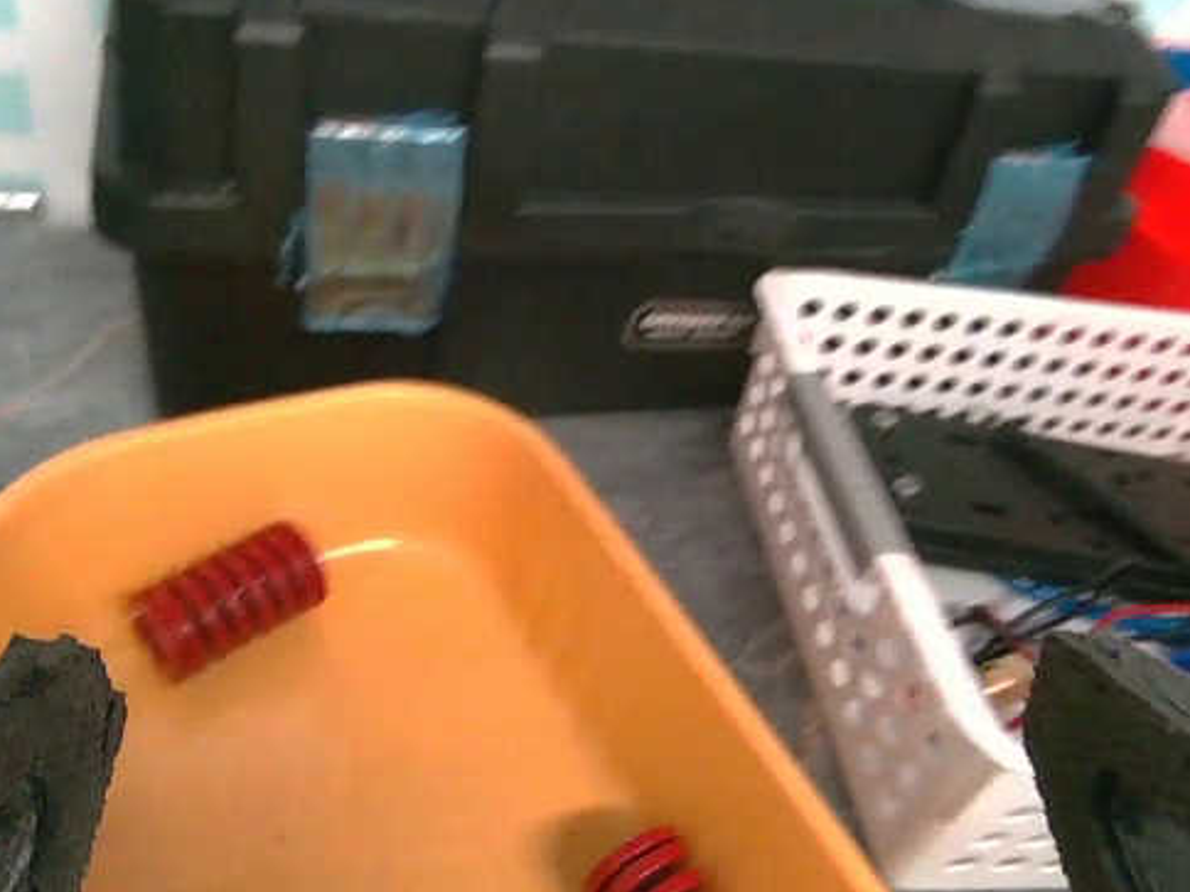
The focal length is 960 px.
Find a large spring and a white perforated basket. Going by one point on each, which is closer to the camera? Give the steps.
Large spring: pixel (229, 598), depth ≈ 28.2 cm
White perforated basket: pixel (1146, 382), depth ≈ 42.9 cm
Comparison: 28.2 < 42.9
Answer: large spring
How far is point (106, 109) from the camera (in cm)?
30.5
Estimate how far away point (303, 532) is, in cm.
31.7
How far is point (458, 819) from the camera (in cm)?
26.8
